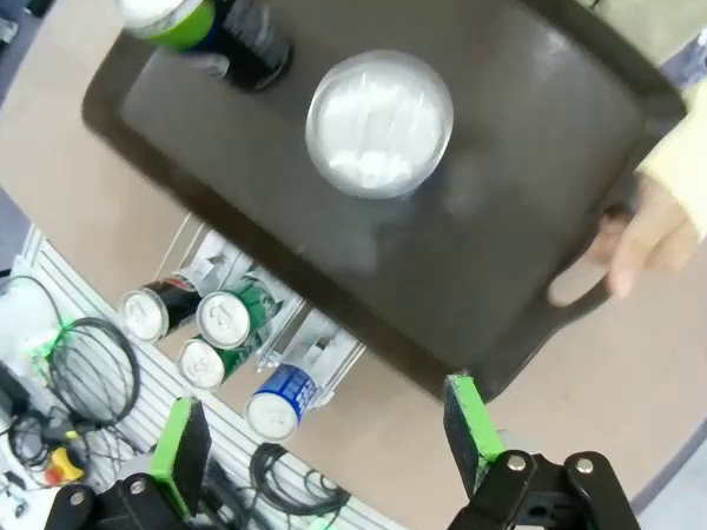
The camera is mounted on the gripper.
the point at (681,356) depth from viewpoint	43.9cm
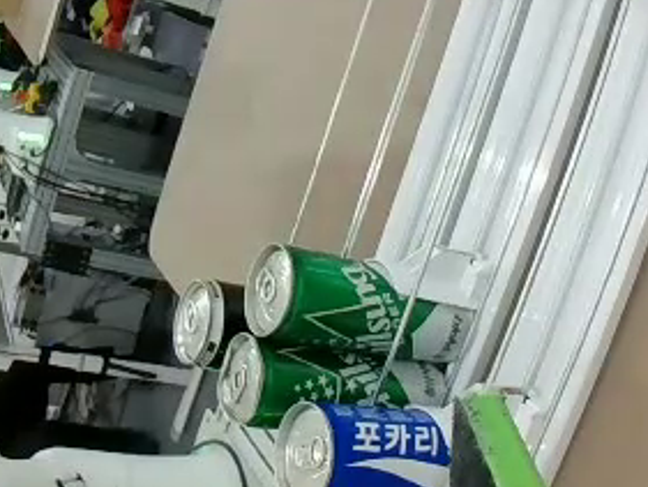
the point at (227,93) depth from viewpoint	92.6cm
